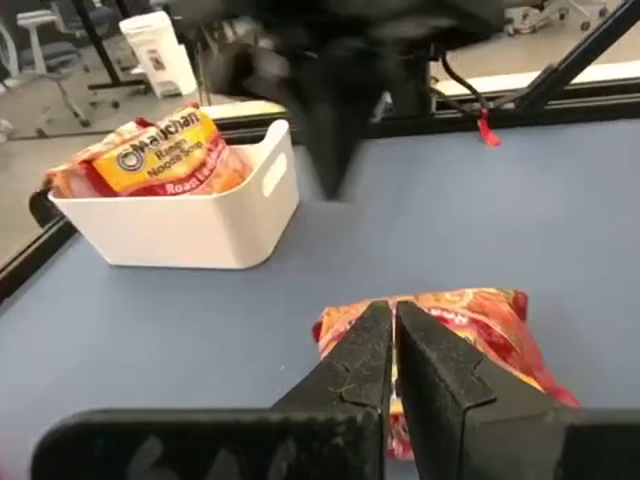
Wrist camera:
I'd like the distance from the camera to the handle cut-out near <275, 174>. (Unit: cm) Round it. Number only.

39

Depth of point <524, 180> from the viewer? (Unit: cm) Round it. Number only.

40

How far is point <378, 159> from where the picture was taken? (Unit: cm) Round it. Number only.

50

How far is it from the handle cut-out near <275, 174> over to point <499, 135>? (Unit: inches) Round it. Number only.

11

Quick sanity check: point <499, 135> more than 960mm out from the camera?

no

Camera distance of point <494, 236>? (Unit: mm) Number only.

349

